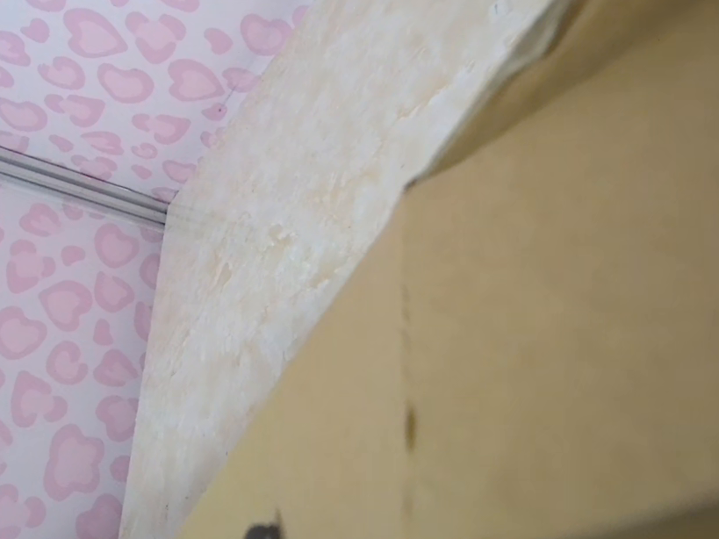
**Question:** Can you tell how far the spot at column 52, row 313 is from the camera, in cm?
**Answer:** 82 centimetres.

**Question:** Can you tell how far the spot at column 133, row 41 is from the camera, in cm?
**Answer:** 66 centimetres.

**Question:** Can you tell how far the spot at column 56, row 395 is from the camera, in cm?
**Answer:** 79 centimetres.

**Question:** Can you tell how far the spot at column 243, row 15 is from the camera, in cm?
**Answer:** 63 centimetres.

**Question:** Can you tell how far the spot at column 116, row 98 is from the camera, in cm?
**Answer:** 74 centimetres.

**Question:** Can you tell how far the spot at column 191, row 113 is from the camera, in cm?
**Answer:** 77 centimetres.

